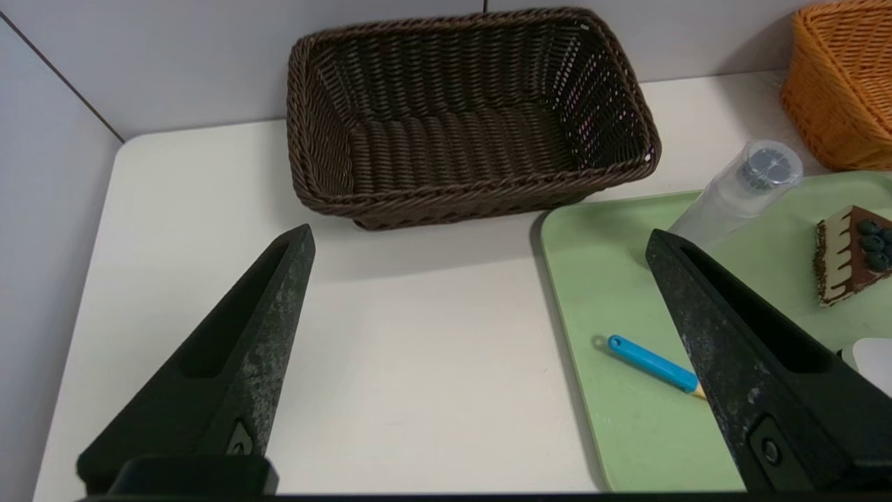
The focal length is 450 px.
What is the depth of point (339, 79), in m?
0.442
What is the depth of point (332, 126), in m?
0.440
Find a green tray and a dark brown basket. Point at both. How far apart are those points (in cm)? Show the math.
Green tray: at (655, 429), depth ≈ 35.6 cm
Dark brown basket: at (472, 116), depth ≈ 49.6 cm
Offset in the image plane ≈ 32.3 cm
Depth offset = 49.6 - 35.6 = 14.0 cm
Total distance = √(offset in the image plane² + depth offset²) = √(32.3² + 14.0²) = 35.2 cm
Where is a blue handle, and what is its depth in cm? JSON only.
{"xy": [636, 354], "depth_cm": 36.5}
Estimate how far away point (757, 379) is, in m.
0.080
